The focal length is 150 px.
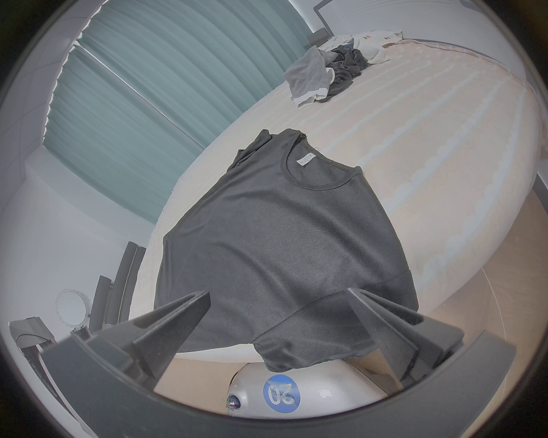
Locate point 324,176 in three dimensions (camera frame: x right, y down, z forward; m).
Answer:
(0.076, -0.062, 0.210)

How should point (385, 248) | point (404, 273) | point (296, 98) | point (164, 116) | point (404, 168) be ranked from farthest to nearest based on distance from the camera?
1. point (164, 116)
2. point (296, 98)
3. point (404, 168)
4. point (385, 248)
5. point (404, 273)

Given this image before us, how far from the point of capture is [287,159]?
0.937 feet

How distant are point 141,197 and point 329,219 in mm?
2598

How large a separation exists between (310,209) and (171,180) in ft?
7.023

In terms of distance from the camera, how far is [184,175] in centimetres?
122.7

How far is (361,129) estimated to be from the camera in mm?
211

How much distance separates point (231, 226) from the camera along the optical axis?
0.285 m

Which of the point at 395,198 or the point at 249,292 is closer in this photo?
the point at 395,198

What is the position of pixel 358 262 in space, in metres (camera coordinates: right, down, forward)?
(0.081, 0.042, 0.126)

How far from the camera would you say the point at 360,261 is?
126 millimetres

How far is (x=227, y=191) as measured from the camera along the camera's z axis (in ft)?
1.215

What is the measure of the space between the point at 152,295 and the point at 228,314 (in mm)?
458

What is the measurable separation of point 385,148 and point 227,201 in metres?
0.325

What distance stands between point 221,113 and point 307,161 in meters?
1.580

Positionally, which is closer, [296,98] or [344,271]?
[344,271]

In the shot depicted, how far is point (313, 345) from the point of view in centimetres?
11.2

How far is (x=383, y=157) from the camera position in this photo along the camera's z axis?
164mm

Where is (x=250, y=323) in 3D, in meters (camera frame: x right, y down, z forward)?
(-0.029, 0.131, 0.161)

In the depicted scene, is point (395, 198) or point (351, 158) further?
point (351, 158)

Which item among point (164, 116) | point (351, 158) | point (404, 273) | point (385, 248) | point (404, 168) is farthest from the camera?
point (164, 116)

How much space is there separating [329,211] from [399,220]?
79 millimetres

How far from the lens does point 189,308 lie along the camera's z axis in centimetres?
6.6
